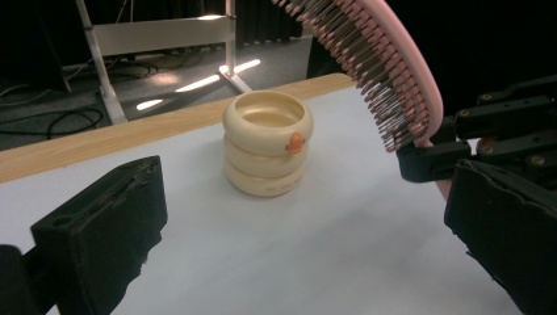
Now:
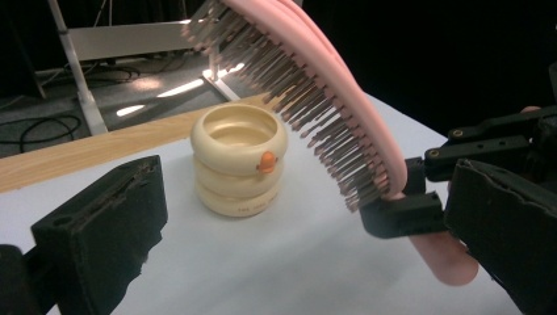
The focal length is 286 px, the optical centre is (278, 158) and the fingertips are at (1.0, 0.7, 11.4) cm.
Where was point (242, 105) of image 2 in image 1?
[269, 91]
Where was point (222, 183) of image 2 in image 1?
[252, 162]
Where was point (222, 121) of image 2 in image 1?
[251, 106]
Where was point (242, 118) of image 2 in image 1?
[269, 104]
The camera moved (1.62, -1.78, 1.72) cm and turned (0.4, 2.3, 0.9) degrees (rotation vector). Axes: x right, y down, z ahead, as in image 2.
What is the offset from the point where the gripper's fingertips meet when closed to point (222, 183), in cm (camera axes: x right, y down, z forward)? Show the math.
Same point in image 1: (252, 162)
Lens distortion: small
Corrected for the turn = (252, 162) rotated by (-0.4, -2.3, -0.9) degrees = (240, 165)
Shift in x = 240 - 222 = 18 px
Pixels from centre = 240 - 278 = -38 px
Depth = (focal length × move right - pixels from centre × move ahead) / shift = (286 × 1.62 - (-38) × 1.72) / 18 = (463.32 - (-65.36)) / 18 = 528.68 / 18 = 29.4 cm
Right of the camera = (x - centre x) × depth / focal length = (222 - 278) × 29.4 / 286 = -5.8 cm
Down from the camera = (y - centre y) × depth / focal length = (183 - 158) × 29.4 / 286 = 2.6 cm
From the fingertips = (right, down, depth) - fingertips = (-5.8, 2.6, 29.4) - (1.0, 0.7, 11.4) = (-6.8, 1.9, 18.0) cm
Between the fingers? no
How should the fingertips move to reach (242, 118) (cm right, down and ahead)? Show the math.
Same point in image 1: (269, 104)
Lens distortion: small
Corrected for the turn = (269, 104) rotated by (-0.4, -2.3, -0.9) degrees = (257, 106)
Shift in x = 257 - 242 = 15 px
Pixels from centre = 257 - 278 = -21 px
Depth = (focal length × move right - pixels from centre × move ahead) / shift = (286 × 1.62 - (-21) × 1.72) / 15 = (463.32 - (-36.12)) / 15 = 499.44 / 15 = 33.3 cm
Right of the camera = (x - centre x) × depth / focal length = (242 - 278) × 33.3 / 286 = -4.2 cm
Down from the camera = (y - centre y) × depth / focal length = (118 - 158) × 33.3 / 286 = -4.7 cm
From the fingertips = (right, down, depth) - fingertips = (-4.2, -4.7, 33.3) - (1.0, 0.7, 11.4) = (-5.2, -5.4, 21.9) cm
Between the fingers? no
